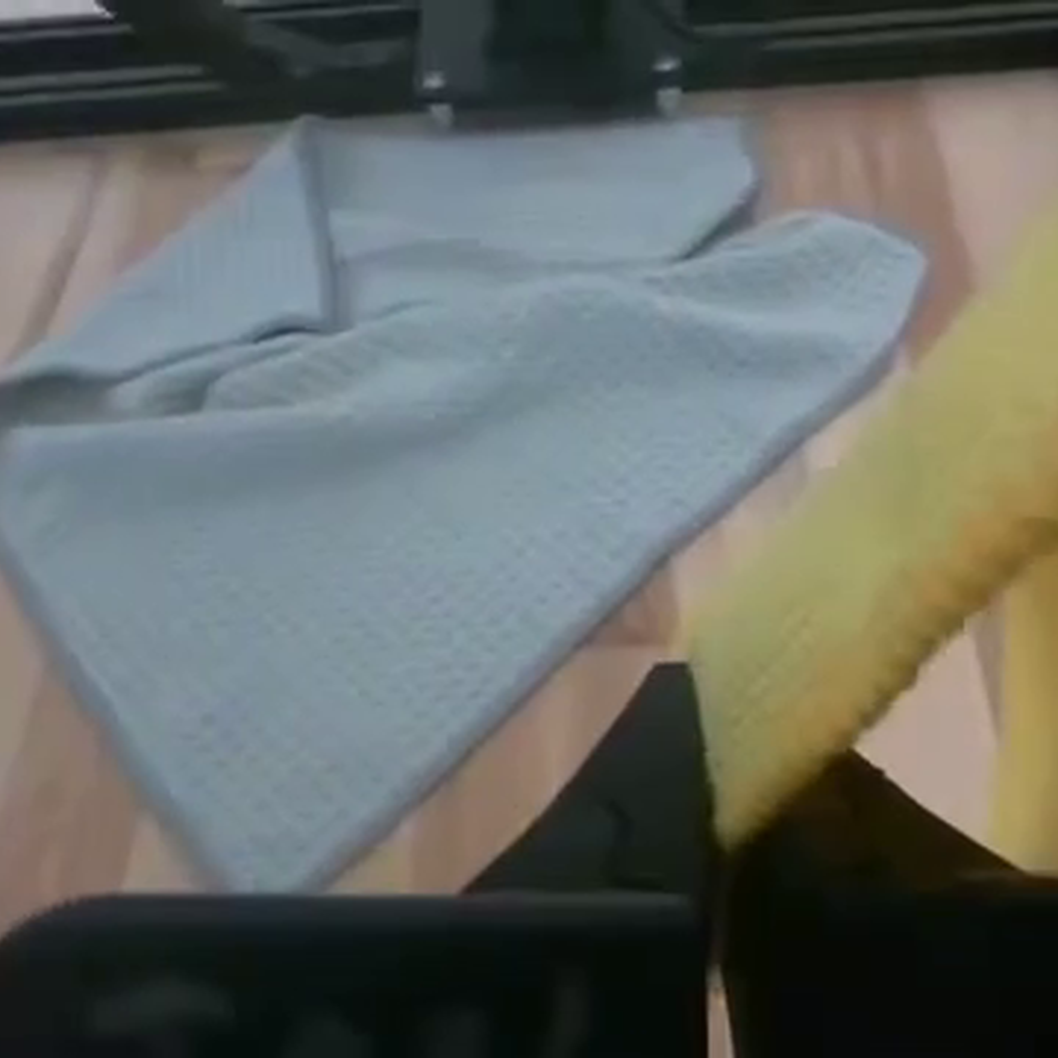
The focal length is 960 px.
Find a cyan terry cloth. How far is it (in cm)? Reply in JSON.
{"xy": [395, 415], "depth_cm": 36.3}
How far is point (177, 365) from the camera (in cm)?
37.5
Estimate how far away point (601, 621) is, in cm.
31.4
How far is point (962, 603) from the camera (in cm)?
7.3
